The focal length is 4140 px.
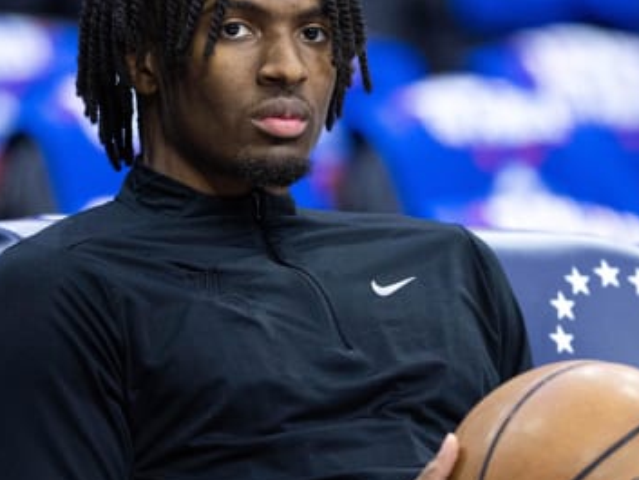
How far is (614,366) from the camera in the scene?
3.71 meters

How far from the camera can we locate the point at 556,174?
26.1 feet

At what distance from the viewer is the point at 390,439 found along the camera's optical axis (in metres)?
3.94

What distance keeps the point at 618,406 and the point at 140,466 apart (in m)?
0.52

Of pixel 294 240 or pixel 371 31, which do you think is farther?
pixel 371 31

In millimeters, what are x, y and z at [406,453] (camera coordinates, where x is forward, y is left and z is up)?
(3931, -82, -203)

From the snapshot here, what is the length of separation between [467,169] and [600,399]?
4088mm

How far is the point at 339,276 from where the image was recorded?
4.19 metres

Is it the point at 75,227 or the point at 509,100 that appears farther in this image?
the point at 509,100

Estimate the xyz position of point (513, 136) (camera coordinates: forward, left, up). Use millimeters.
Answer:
(7857, -367, 196)

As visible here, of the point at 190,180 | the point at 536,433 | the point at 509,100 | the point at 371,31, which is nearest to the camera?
the point at 536,433

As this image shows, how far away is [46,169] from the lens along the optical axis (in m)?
6.83

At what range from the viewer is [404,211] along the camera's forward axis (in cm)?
707

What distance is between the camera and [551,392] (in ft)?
11.7

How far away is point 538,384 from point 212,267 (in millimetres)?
540

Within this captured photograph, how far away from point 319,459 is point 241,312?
199 millimetres

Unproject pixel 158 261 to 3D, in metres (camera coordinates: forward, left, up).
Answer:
(4.01, 0.16, -0.02)

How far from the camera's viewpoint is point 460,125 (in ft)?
25.3

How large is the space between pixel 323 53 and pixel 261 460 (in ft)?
1.67

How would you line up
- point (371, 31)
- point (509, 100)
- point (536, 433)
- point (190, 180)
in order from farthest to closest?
point (371, 31)
point (509, 100)
point (190, 180)
point (536, 433)

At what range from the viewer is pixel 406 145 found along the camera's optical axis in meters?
7.45

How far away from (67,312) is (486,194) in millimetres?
3912

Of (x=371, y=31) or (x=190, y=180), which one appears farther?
(x=371, y=31)
